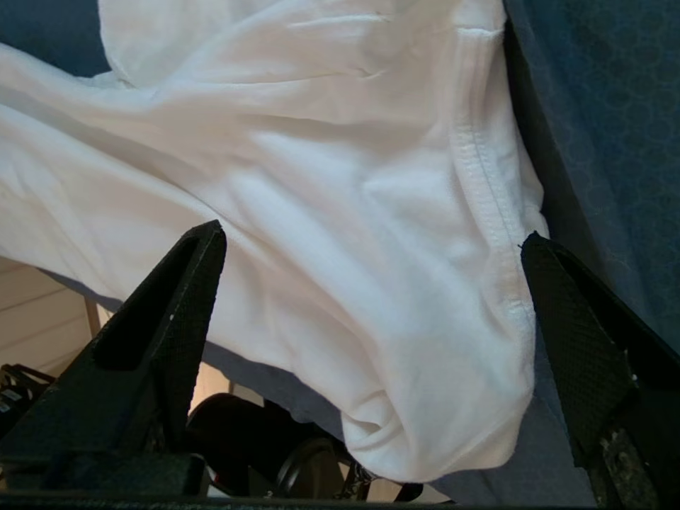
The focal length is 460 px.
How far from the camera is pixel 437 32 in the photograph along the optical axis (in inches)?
6.97

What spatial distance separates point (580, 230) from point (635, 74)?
0.059 m

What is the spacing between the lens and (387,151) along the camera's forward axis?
20.0cm

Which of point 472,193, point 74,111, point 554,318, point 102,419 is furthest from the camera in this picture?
point 74,111

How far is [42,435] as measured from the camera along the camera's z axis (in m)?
0.063

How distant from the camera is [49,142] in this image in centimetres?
33.2

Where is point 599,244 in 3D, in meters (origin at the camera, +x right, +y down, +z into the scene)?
(0.100, -0.004, 0.175)

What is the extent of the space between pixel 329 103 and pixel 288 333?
0.396 ft

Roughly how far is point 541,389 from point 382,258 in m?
0.103

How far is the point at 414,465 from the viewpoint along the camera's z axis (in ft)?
0.593

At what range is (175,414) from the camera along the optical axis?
0.086 m

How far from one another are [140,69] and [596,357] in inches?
11.41

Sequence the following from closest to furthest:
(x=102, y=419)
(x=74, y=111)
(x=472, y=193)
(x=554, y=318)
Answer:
(x=102, y=419) → (x=554, y=318) → (x=472, y=193) → (x=74, y=111)

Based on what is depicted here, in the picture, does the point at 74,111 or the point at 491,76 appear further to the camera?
the point at 74,111

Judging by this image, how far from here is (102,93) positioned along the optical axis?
28.7cm

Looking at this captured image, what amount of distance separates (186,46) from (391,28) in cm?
14.1

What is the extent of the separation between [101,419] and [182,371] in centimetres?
2.5

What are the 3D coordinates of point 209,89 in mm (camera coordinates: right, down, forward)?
(-67, -84, 231)

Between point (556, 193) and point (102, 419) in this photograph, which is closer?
point (102, 419)

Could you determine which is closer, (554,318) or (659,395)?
(659,395)

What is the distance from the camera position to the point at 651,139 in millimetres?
165

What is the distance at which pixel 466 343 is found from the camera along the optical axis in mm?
179

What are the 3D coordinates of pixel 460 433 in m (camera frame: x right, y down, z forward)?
(0.048, 0.072, 0.183)
